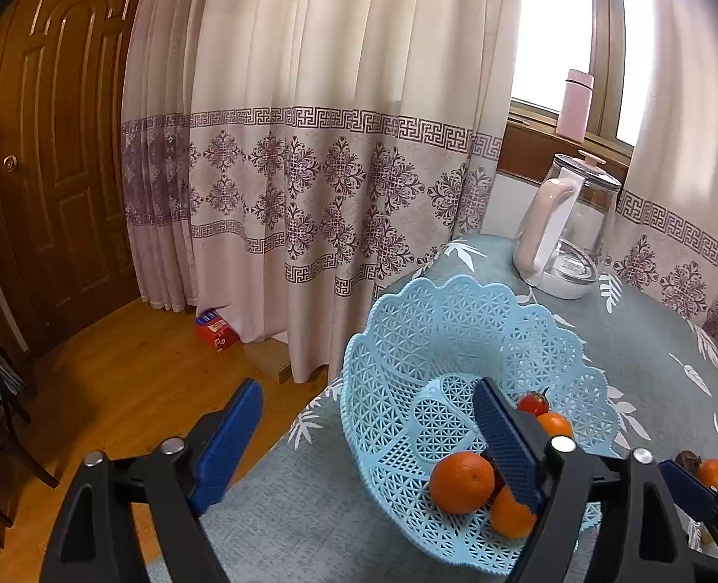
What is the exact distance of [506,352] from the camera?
24.4 centimetres

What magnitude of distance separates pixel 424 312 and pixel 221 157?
0.97 m

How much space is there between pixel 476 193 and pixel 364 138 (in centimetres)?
25.9

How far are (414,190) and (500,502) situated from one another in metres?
0.58

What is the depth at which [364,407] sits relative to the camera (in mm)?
174

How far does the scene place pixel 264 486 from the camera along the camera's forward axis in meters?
0.16

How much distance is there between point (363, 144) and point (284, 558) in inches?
26.14

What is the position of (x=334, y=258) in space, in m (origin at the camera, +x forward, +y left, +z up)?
(0.789, 0.063, 0.084)

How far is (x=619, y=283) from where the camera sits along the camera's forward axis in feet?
1.40

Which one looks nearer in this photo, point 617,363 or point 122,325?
point 617,363

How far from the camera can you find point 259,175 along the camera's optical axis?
0.82m

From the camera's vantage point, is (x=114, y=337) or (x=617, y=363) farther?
(x=114, y=337)

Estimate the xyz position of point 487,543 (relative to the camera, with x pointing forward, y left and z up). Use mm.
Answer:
(119, -71, -140)

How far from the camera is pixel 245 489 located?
0.505 feet

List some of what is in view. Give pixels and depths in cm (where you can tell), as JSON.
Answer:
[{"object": "wooden floor", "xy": [116, 373], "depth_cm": 98.1}, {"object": "brown panelled wooden door", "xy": [57, 147]}]

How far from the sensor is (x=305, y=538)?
5.18 inches

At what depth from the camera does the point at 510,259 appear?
1.471 ft

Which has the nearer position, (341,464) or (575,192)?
(341,464)
